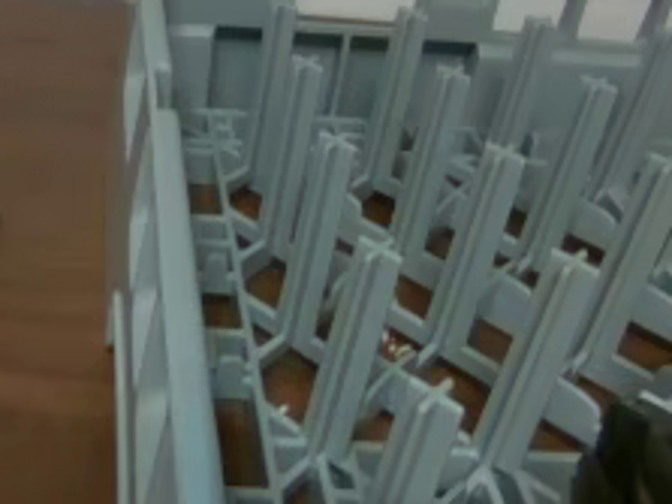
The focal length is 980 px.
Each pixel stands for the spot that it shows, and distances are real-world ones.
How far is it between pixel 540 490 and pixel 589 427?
41mm

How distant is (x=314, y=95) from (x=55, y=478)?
162mm

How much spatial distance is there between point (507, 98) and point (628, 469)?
0.354 metres

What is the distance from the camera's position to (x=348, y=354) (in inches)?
11.28

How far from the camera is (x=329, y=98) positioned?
1.537 ft

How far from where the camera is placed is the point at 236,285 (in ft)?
1.198

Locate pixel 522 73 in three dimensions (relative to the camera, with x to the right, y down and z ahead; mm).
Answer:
(76, -76, 438)

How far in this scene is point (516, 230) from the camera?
0.455 meters

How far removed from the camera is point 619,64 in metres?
0.444

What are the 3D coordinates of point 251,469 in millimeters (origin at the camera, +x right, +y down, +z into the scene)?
(-27, 65, 307)

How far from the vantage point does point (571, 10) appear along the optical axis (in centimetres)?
44.9

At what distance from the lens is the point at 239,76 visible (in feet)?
1.531

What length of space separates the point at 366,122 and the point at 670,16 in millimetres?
154

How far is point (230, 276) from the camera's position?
371mm

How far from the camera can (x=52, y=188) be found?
41.5cm

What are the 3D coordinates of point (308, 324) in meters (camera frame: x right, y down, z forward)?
(-0.011, 0.024, 0.349)
